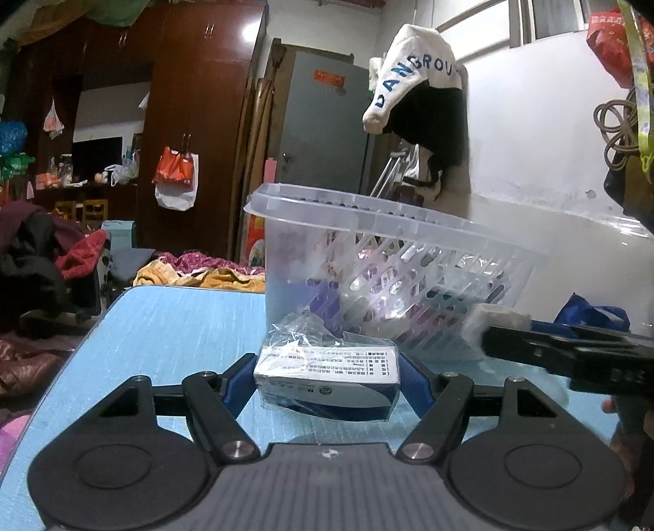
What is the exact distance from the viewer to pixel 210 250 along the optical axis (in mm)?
2187

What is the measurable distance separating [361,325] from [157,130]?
234.4cm

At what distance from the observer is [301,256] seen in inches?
8.67

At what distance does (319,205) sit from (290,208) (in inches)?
0.77

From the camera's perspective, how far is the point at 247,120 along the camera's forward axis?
2.08 meters

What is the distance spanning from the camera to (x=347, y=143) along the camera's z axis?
7.907 feet

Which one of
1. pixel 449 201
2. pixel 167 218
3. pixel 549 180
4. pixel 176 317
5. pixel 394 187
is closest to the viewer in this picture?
pixel 176 317

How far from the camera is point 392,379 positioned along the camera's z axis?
0.13 metres

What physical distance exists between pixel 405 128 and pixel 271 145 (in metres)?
1.62

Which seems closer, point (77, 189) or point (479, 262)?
point (479, 262)

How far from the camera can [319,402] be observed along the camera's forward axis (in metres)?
0.13

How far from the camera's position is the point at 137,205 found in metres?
1.94

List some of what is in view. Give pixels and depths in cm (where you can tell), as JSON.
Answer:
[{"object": "clear plastic bag", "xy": [327, 370]}, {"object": "blue table", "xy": [164, 339], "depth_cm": 23.4}, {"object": "white wall", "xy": [552, 143], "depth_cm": 68.8}]

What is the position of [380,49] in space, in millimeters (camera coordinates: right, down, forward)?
(481, -2174, 2081)

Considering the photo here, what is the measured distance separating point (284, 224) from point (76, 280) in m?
0.77

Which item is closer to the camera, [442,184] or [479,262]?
[479,262]

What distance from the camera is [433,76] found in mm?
1047

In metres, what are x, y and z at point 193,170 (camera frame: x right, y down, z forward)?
(-0.955, -0.856, 1.914)
